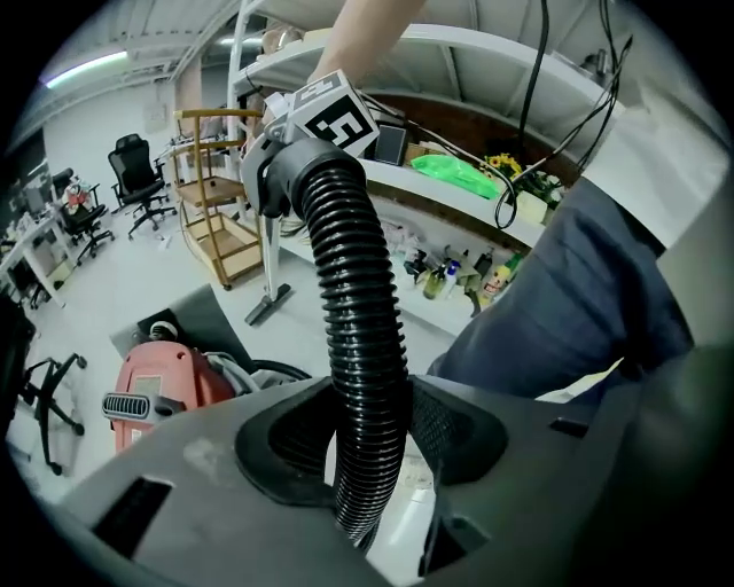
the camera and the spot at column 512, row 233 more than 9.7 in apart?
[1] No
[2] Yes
[2] Yes
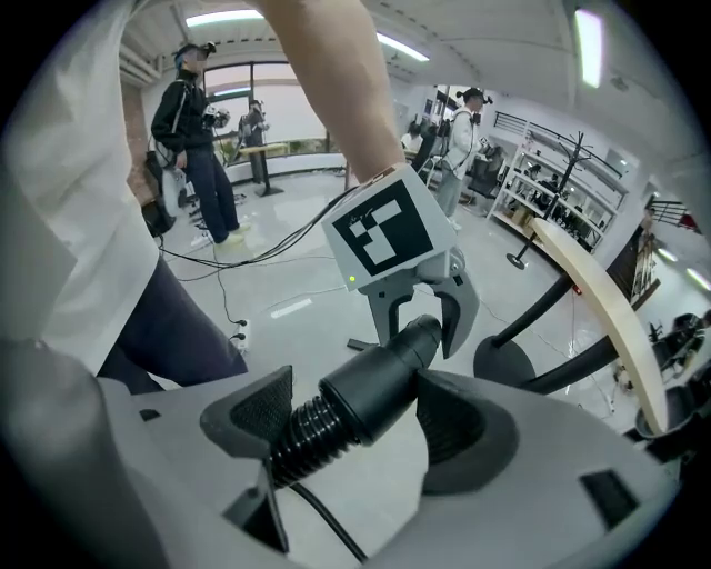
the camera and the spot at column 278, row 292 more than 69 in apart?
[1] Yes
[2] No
[2] No
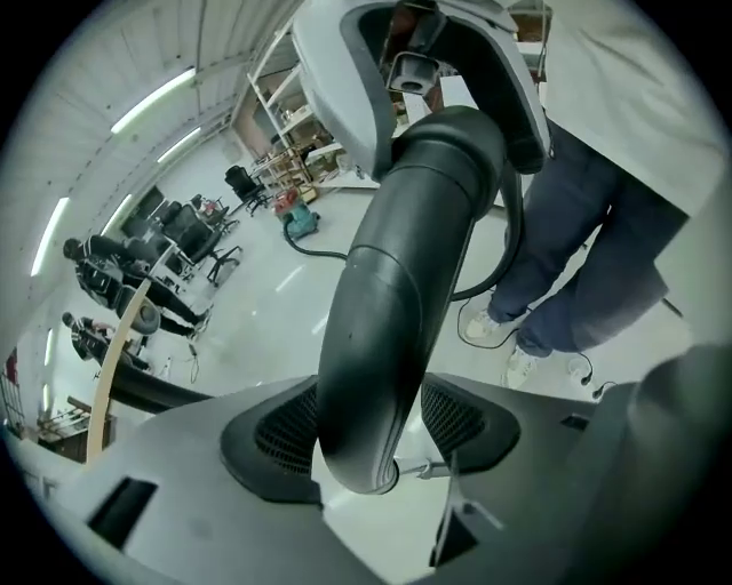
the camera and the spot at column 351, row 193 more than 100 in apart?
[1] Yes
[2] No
[2] No
